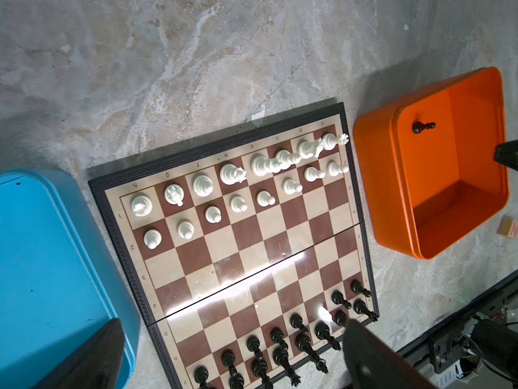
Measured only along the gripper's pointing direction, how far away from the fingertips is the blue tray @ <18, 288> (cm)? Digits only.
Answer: 9.3
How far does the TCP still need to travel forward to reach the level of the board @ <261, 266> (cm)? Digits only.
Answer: 14.2
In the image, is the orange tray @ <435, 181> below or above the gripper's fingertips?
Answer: above
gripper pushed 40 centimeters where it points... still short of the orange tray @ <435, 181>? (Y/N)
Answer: N
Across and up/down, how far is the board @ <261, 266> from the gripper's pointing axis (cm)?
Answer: 3.5 right, 9.7 down
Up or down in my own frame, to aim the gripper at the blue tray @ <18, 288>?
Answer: down
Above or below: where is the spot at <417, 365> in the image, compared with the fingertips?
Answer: below
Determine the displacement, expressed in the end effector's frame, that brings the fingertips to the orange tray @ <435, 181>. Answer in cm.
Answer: 31.7 right, 4.9 down, 26.2 forward
